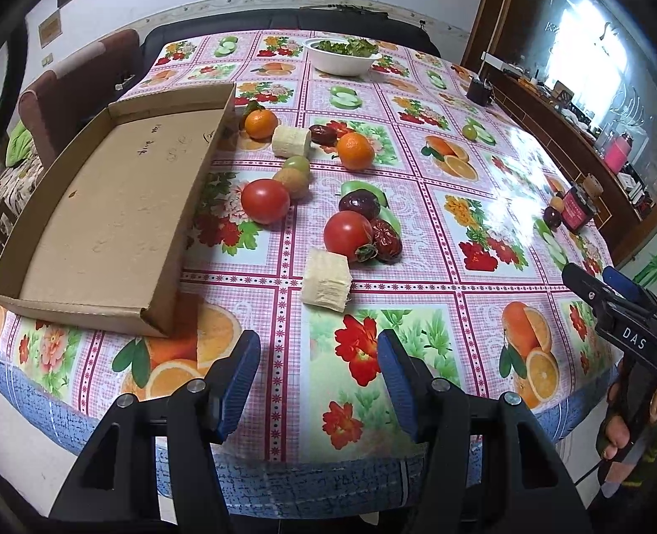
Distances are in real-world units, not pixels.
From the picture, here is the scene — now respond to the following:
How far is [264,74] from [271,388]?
0.47 meters

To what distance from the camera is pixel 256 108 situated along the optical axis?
0.744 feet

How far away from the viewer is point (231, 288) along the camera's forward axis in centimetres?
15.1

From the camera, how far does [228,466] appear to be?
3.61 inches

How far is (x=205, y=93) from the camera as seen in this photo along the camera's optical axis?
0.25 meters

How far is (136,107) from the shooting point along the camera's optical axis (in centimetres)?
22.9

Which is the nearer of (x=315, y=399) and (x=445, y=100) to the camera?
(x=315, y=399)

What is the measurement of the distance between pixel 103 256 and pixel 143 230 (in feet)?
0.13

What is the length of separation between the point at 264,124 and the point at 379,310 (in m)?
0.20

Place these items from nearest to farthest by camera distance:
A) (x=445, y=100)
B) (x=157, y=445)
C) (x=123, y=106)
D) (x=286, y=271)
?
(x=157, y=445) < (x=286, y=271) < (x=123, y=106) < (x=445, y=100)

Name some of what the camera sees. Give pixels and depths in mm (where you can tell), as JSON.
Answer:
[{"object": "brown fruit", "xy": [292, 182], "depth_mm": 181}, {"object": "brown chair", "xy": [80, 90]}, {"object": "empty cardboard tray", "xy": [101, 211], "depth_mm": 159}]

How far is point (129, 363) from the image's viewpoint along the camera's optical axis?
0.361ft

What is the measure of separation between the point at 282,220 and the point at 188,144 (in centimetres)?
14.8

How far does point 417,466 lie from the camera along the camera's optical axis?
0.10 meters

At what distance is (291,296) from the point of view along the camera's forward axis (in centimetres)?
15.4

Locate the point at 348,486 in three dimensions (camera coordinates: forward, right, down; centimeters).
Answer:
(9.4, 1.2, 10.9)

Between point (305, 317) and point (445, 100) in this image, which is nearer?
point (305, 317)

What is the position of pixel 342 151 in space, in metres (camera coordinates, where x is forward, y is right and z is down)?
(0.209, 0.013, -0.100)
